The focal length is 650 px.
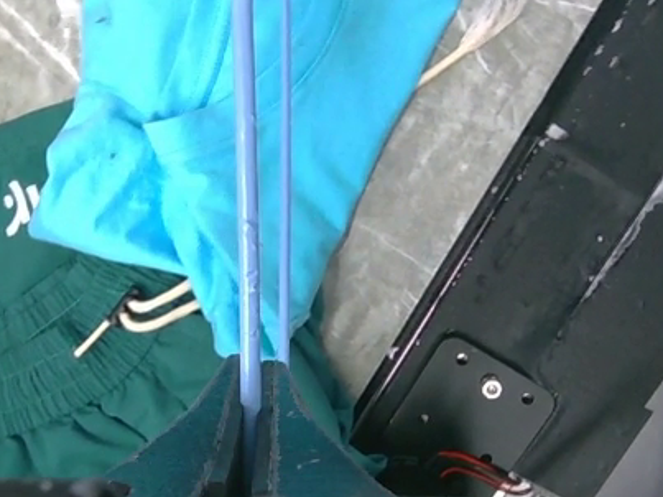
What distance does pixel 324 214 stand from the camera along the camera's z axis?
0.35 m

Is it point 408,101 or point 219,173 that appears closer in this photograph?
point 219,173

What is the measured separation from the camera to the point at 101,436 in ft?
1.16

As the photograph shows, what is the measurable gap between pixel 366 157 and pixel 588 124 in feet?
0.37

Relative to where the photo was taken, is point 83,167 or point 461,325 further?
point 461,325

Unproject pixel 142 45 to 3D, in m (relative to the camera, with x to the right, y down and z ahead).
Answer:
(-0.100, -0.107, 0.342)

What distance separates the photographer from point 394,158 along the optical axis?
35.6 centimetres

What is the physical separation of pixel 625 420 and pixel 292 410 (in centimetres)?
29.7

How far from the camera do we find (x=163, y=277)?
341 millimetres

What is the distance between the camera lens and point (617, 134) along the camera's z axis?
0.34 m

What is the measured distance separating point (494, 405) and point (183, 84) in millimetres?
240

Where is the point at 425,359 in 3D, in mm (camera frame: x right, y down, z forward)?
(52, 62, 359)

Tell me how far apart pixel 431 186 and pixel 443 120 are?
0.114ft

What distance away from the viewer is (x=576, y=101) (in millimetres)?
341

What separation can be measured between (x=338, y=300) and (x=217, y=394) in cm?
25.0

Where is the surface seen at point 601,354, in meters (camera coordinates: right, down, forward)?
(0.142, 0.056, 0.345)

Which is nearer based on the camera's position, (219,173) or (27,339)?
(219,173)

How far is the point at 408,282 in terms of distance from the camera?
359mm

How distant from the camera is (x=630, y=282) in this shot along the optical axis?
13.44 inches

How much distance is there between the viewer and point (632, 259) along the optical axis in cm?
34.1

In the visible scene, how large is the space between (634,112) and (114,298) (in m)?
0.29
